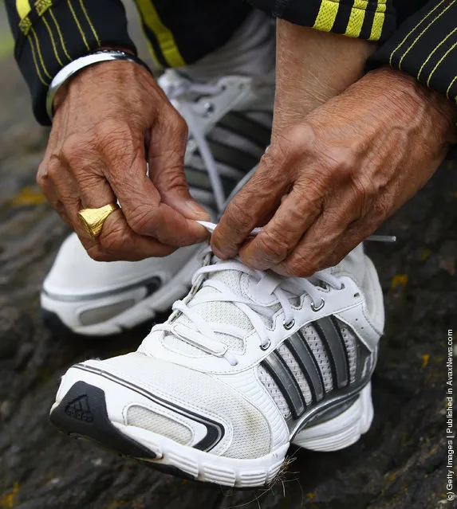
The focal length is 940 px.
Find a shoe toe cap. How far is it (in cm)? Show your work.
Pixel: (171, 404)
Edges: (67, 372), (268, 434)
Span in the image = sqrt((268 - 67)^2 + (434 - 372)^2) = 210 px
Physical span ≈ 12.6 cm
Distance from the camera = focal length * physical span / span in the image = 940 * 12.6 / 210 = 56.4 cm
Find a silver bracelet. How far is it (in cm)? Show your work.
Pixel: (81, 65)
Edges: (48, 89), (130, 53)
Span in the image = sqrt((130 - 48)^2 + (89 - 53)^2) = 90 px
Physical span ≈ 6.4 cm
Distance from the camera = focal length * physical span / span in the image = 940 * 6.4 / 90 = 66.8 cm
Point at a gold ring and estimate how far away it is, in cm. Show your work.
Pixel: (96, 218)
Edges: (84, 227), (116, 203)
Span in the image = sqrt((116 - 84)^2 + (227 - 203)^2) = 40 px
Physical span ≈ 2.7 cm
Distance from the camera = focal length * physical span / span in the image = 940 * 2.7 / 40 = 63.5 cm
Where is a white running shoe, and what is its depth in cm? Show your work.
Pixel: (237, 375)
Edges: (67, 432), (383, 323)
Span in the image = sqrt((383 - 67)^2 + (432 - 323)^2) = 334 px
Physical span ≈ 21.1 cm
Distance from the camera = focal length * physical span / span in the image = 940 * 21.1 / 334 = 59.4 cm
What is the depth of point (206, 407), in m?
0.569
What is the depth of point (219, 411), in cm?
57.2
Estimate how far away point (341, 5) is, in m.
0.565
